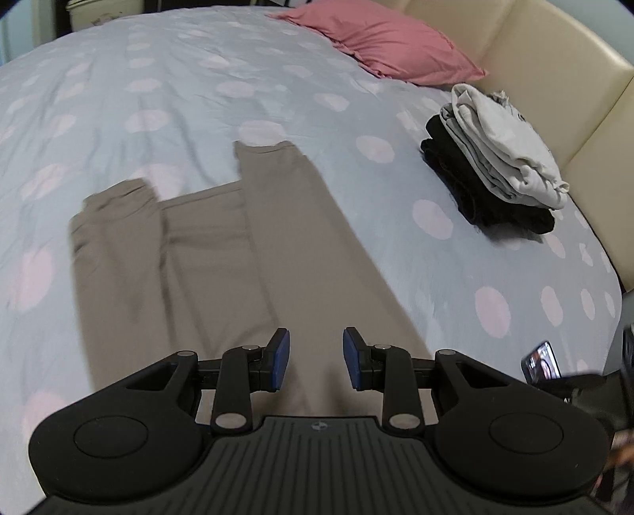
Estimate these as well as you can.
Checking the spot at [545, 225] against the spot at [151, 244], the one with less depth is the spot at [151, 244].
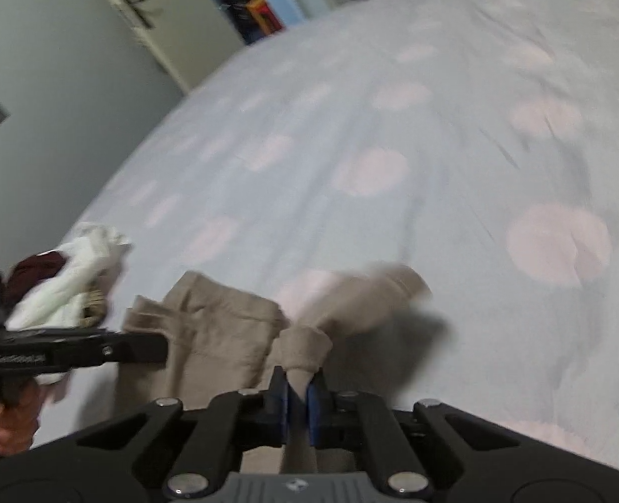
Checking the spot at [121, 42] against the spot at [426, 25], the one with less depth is the spot at [426, 25].
